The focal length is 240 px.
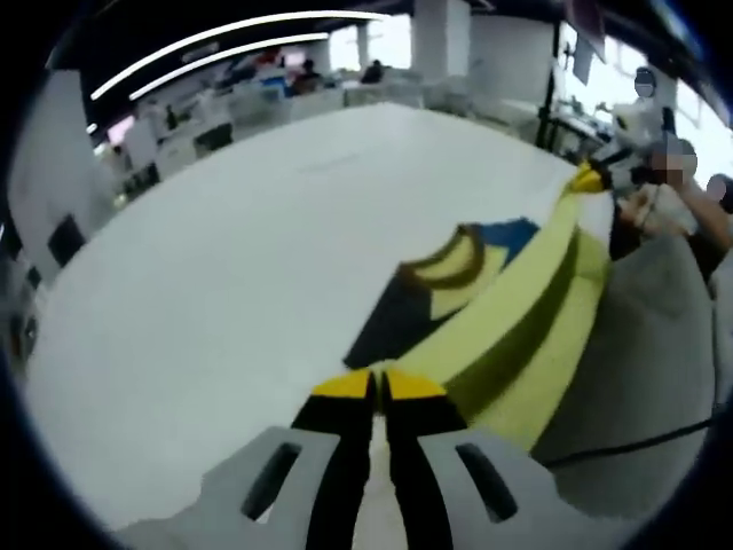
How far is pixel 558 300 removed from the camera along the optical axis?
0.749 feet

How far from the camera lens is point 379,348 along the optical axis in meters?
0.218

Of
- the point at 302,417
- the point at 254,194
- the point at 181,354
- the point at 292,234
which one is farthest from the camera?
the point at 254,194

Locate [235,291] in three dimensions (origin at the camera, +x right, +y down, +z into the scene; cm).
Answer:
(-17.8, 2.9, 27.3)

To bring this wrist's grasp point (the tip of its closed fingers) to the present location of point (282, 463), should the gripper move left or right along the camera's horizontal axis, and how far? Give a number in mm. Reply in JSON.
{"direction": "left", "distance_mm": 24}

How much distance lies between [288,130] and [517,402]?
40.69 inches

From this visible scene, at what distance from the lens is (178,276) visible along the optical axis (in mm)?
293

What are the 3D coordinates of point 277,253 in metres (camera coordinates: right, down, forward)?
(-0.135, -0.021, 0.318)

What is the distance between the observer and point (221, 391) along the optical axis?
186 mm

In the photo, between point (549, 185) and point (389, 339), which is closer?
point (389, 339)

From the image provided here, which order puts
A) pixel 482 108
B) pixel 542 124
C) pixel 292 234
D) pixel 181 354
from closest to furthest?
pixel 181 354, pixel 292 234, pixel 542 124, pixel 482 108

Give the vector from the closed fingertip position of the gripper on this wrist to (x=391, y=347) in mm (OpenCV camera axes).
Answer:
(17, 23, 94)

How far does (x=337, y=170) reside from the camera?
1.616 ft

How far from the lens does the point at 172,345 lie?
214mm

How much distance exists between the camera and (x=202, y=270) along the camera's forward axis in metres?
0.300

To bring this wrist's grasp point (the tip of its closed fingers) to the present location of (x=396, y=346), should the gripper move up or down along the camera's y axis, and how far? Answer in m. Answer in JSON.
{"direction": "down", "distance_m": 0.022}

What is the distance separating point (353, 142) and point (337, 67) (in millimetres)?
5523

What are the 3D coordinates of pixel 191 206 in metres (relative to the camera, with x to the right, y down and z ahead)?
(-0.436, -0.147, 0.444)

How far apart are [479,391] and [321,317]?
17.0 centimetres

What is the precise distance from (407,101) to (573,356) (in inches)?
108.93

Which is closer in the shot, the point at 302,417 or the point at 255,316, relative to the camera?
the point at 302,417

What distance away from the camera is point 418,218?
0.360 meters

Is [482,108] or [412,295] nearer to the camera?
[412,295]

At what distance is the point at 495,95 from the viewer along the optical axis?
331.3 cm

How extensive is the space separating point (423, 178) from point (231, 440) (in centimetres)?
50.5

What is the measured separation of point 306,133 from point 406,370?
2.771 feet

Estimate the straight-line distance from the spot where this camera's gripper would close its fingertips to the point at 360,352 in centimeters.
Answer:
9.7
